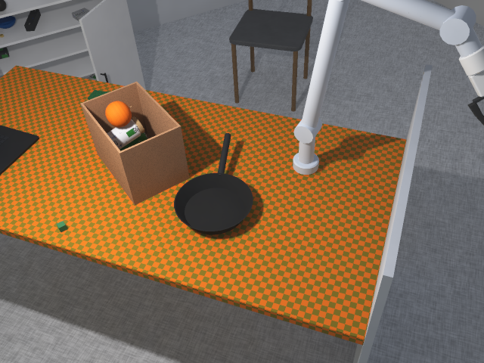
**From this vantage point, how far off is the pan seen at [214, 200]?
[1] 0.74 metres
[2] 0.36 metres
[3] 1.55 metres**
3

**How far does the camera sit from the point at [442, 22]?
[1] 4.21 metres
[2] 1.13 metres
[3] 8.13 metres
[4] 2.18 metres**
2

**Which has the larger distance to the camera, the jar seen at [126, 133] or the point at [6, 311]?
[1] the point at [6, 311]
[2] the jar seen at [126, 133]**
1

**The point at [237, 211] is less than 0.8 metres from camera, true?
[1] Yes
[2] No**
2

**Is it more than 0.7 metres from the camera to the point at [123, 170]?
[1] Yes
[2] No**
1

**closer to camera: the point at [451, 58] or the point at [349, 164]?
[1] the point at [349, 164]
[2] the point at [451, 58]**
1

